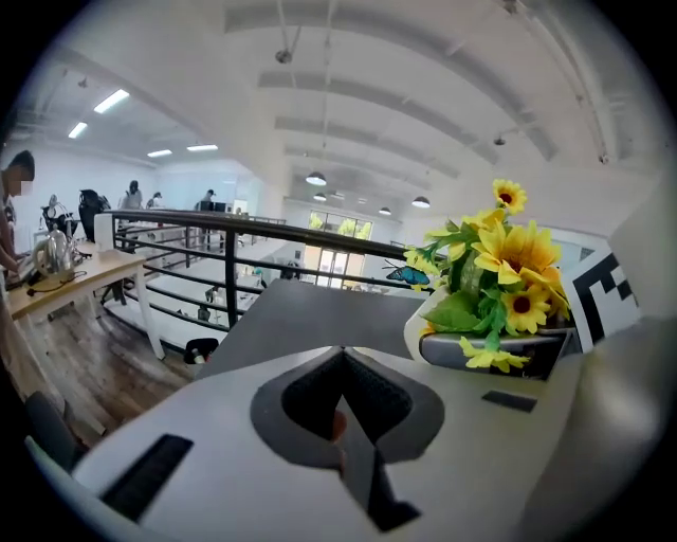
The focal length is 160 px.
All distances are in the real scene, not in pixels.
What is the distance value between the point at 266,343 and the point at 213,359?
0.13m

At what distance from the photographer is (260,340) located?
0.37 m

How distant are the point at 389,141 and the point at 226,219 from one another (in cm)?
471.2

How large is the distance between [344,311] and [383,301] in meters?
0.29

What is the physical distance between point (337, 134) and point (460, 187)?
4208 millimetres

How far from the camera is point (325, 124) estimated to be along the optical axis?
3270mm

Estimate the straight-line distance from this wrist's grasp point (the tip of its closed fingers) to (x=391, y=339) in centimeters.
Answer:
45.5

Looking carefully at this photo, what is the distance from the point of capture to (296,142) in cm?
415.7

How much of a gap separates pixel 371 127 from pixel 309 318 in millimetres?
4655

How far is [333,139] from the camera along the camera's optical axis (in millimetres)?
3864

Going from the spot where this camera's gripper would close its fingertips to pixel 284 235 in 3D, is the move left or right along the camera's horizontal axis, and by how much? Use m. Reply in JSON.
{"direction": "left", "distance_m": 0.313}

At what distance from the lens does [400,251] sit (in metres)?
0.95

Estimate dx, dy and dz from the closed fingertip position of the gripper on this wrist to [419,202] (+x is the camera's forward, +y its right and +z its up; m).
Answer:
(4.221, 2.326, 2.054)

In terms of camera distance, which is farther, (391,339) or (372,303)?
(372,303)

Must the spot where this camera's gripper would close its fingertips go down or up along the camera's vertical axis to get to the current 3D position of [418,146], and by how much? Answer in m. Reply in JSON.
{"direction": "up", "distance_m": 3.413}

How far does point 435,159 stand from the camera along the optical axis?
381.6 centimetres

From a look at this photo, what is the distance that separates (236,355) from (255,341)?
2.53 inches

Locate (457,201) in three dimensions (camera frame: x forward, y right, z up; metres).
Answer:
(4.435, 3.863, 2.262)

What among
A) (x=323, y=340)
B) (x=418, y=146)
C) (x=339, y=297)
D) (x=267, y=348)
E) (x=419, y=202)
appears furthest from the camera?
(x=419, y=202)

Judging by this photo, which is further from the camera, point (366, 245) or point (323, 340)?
point (366, 245)

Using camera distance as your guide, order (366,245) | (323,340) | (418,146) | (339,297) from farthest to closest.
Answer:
(418,146)
(366,245)
(339,297)
(323,340)

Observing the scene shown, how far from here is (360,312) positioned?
0.66m

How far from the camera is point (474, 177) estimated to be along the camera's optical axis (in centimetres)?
372.1

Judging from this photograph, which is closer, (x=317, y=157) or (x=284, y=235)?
(x=284, y=235)

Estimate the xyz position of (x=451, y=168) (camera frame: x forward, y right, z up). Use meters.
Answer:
(3.959, 3.431, 3.152)

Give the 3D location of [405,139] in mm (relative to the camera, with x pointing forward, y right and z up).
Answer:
(3369, 1689, 3424)

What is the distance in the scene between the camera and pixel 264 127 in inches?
117.22
